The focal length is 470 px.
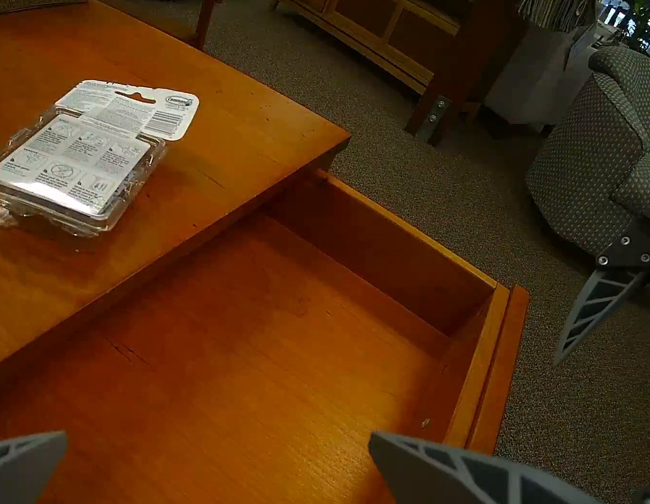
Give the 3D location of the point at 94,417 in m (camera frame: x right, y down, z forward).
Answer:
(-0.150, 0.110, 0.280)

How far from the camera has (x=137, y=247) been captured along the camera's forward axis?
0.275m

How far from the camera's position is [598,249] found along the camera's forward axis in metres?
1.953

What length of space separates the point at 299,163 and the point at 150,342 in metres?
0.211

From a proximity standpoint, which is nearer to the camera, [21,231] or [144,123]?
[21,231]

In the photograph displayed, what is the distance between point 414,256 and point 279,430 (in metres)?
0.233

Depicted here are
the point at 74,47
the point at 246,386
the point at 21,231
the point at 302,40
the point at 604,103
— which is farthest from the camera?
the point at 302,40

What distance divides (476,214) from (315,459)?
1.789 m

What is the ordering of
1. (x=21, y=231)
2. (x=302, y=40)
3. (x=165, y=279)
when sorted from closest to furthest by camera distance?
(x=21, y=231)
(x=165, y=279)
(x=302, y=40)

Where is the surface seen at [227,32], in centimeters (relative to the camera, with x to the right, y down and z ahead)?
(-49.3, -120.8, 255.0)

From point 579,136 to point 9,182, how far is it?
85.31 inches

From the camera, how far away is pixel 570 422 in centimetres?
128.7

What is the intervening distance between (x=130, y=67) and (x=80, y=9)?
18.3cm

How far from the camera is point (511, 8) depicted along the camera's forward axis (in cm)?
216.4

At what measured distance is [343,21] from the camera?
289.4 cm

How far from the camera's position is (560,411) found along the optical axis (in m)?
1.301

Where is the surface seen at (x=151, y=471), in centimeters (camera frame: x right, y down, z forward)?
(-10.6, 14.1, 27.1)

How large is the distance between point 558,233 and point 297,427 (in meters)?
1.954

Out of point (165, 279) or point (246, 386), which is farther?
point (165, 279)

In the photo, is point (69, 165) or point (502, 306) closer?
point (69, 165)

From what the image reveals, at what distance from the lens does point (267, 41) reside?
2648 millimetres

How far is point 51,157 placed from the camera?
0.260m

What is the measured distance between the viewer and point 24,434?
25.0 cm
